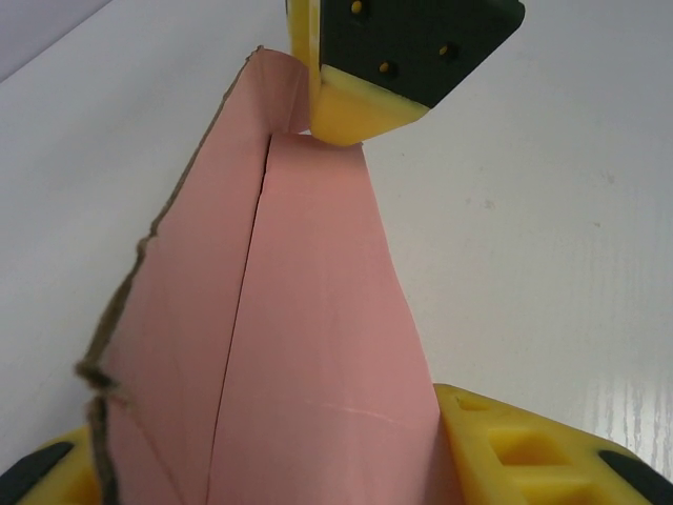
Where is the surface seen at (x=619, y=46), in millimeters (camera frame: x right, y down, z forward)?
(235, -169, 335)

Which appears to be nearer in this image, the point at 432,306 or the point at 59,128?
the point at 432,306

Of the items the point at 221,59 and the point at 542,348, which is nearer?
the point at 542,348

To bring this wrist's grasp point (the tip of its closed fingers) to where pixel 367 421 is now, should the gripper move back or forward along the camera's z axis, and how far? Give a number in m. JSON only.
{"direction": "back", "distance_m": 0.023}

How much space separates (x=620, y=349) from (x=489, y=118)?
18.0 centimetres

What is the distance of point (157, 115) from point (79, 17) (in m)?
0.225

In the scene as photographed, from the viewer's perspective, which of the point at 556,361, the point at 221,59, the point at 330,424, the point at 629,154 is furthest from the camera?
the point at 221,59

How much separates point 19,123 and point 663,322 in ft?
1.593

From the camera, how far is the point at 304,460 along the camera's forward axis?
0.064m

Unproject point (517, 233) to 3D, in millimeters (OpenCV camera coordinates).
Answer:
(111, -12, 248)

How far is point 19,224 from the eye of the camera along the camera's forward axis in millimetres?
287

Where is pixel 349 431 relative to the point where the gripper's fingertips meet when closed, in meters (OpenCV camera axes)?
(0.001, -0.005, -0.025)

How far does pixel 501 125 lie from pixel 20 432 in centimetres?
34.9

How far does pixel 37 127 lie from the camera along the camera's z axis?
34.6cm

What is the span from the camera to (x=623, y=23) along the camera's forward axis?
35.1 cm

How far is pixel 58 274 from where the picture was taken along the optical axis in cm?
26.2

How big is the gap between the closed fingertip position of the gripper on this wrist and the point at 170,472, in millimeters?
43

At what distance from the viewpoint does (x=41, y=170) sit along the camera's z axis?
0.316 meters

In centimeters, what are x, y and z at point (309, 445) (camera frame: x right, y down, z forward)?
(-0.4, 3.1, 6.6)

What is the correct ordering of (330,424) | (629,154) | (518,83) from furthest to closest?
(518,83)
(629,154)
(330,424)

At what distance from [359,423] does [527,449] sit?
29 mm

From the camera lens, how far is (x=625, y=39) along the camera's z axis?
33.9 centimetres

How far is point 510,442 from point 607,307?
0.188 metres

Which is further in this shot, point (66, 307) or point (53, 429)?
point (66, 307)

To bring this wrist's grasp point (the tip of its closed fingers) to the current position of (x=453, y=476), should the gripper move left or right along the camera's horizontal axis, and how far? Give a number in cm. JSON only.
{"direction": "right", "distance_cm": 1.7}

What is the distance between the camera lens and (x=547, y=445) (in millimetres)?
65

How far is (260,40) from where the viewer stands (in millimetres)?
387
